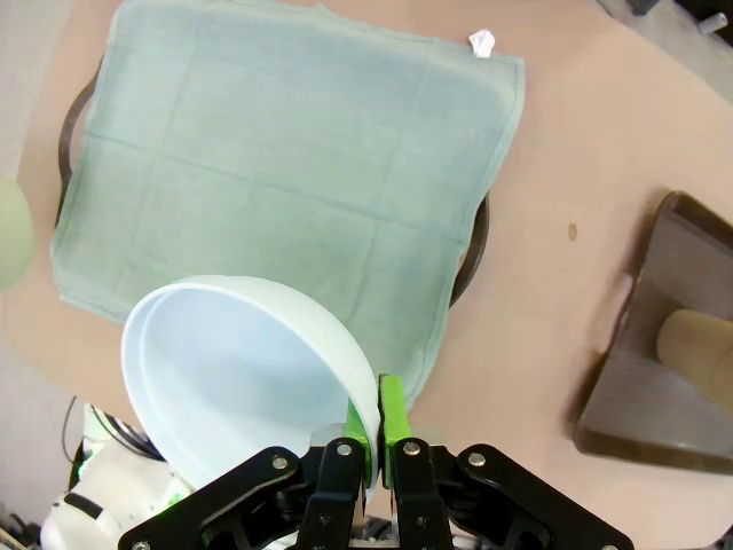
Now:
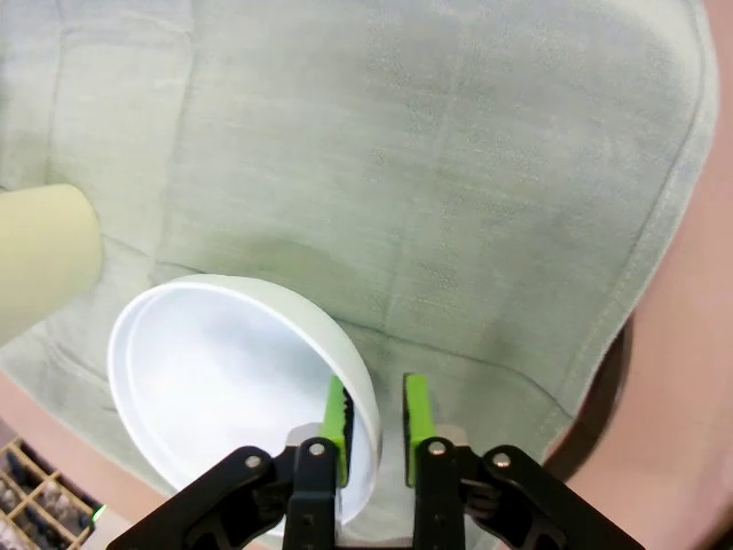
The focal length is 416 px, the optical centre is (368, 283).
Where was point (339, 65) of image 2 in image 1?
[361, 94]
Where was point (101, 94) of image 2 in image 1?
[222, 87]
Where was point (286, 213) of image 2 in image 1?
[331, 155]
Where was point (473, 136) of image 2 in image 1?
[415, 127]
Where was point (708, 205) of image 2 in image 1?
[523, 156]
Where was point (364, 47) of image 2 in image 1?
[372, 87]
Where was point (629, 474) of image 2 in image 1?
[509, 305]
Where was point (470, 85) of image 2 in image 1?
[415, 106]
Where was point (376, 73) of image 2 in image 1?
[376, 99]
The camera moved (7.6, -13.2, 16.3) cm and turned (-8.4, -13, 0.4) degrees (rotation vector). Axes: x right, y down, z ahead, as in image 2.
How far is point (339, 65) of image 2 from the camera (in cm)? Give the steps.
Match in image 1: (361, 94)
Lens distortion: too large to triangulate
Estimated depth ≈ 13.9 cm
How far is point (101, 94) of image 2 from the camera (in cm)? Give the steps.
Match in image 1: (222, 87)
Lens distortion: too large to triangulate
Estimated depth ≈ 16.5 cm
